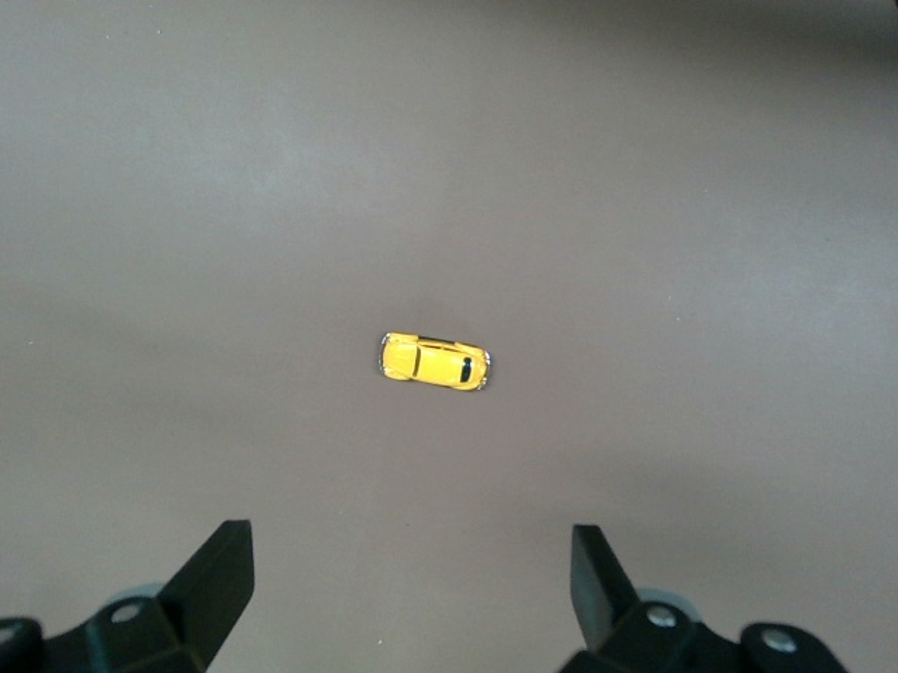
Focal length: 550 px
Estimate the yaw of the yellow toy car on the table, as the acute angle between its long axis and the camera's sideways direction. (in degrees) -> 8°.
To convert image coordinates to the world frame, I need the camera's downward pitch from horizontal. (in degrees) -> 83°.
